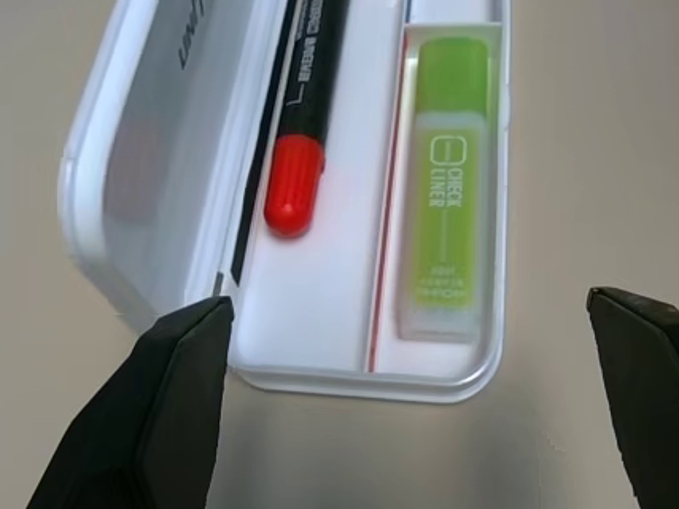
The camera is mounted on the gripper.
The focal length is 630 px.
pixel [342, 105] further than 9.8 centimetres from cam yes
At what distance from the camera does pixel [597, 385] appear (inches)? The camera is separated from pixel [597, 385] by 7.1 inches.
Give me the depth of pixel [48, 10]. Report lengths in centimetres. The camera is separated from pixel [48, 10] by 28.6 centimetres.
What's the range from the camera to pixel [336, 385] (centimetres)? In this image, the depth of pixel [336, 385] is roughly 18.9 centimetres.
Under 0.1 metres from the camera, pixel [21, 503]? no
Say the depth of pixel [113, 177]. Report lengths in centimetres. From where the picture was taken, pixel [113, 177] is about 13.1 centimetres away.
